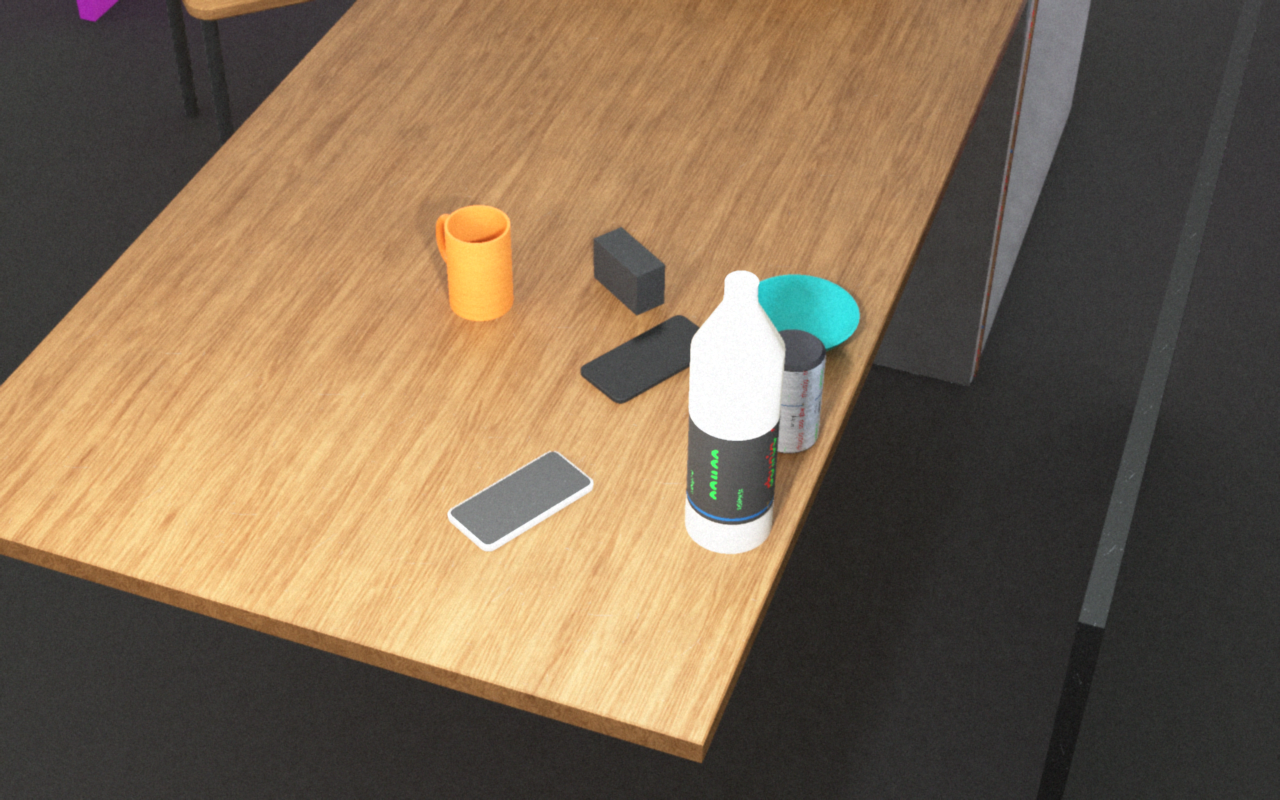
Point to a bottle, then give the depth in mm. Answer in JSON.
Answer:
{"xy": [734, 422], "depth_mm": 1840}

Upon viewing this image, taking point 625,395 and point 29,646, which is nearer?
point 625,395

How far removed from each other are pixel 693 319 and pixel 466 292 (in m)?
0.259

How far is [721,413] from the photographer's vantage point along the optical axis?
1836mm

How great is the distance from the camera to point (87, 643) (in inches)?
113.06

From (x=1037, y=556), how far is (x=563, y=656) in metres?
1.350

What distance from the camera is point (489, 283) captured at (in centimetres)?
219.3

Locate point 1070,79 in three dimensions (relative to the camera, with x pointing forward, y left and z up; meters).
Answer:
(3.763, -0.825, 0.615)

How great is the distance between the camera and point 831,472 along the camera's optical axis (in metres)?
3.155

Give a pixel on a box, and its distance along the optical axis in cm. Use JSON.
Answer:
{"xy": [629, 271], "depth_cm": 220.6}

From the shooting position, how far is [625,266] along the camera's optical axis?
221.0cm

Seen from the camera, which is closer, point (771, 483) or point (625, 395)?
point (771, 483)

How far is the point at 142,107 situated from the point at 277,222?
1.695 metres

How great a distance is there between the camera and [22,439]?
6.800 ft

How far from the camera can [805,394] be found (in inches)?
79.12

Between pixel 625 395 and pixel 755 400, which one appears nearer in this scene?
pixel 755 400

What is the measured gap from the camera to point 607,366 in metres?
2.156

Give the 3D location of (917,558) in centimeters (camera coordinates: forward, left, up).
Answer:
(301.5, -42.6, -24.3)

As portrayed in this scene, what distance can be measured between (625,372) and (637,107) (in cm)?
53.4
